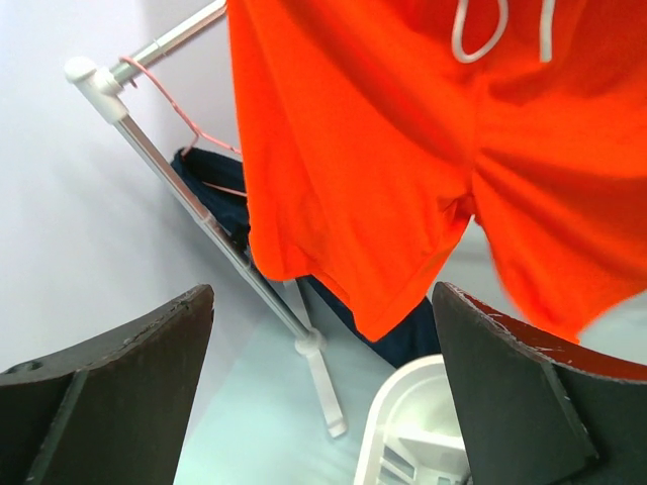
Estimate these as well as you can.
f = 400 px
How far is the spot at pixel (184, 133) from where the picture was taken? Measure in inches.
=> 26.8
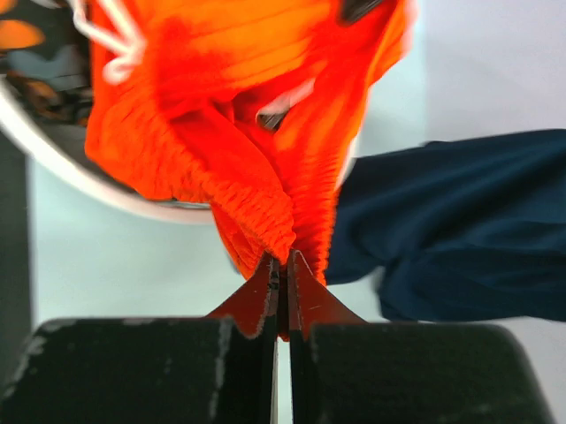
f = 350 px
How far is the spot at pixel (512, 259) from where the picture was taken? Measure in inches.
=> 16.9
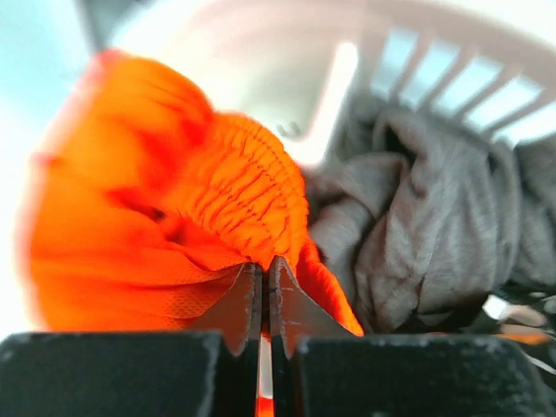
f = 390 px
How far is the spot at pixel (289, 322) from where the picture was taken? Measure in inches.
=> 3.3
